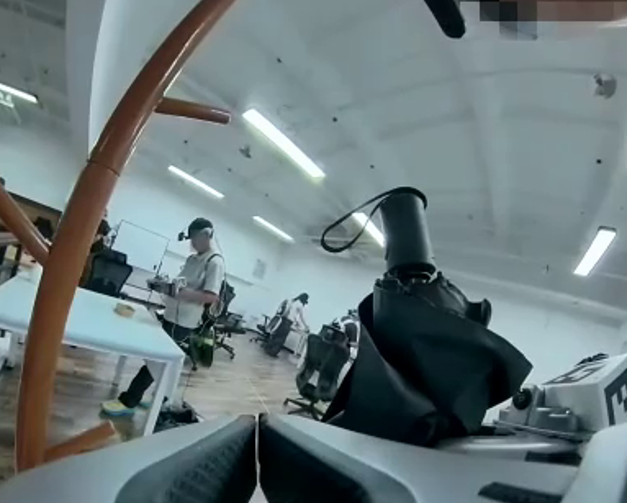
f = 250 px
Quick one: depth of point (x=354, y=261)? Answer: About 6.67 meters
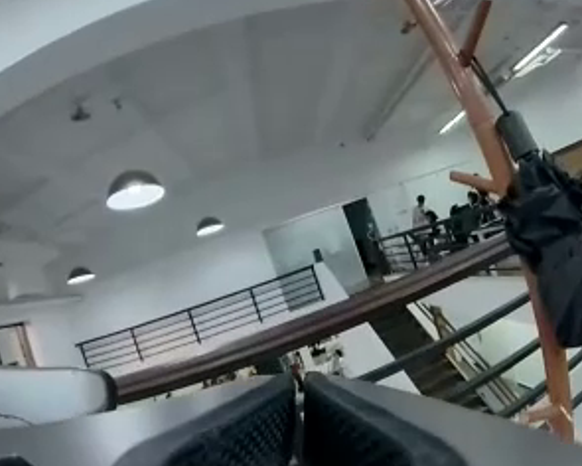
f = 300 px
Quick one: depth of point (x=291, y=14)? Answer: About 2.59 meters
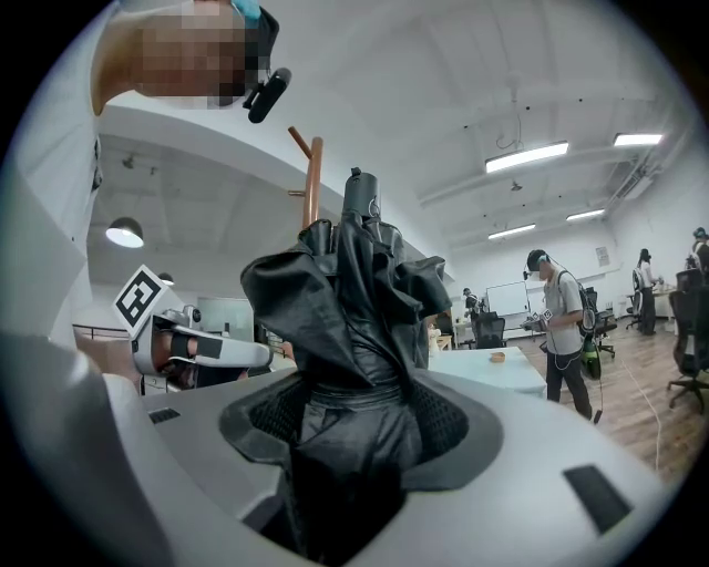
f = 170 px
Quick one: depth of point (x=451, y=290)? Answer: About 5.38 meters
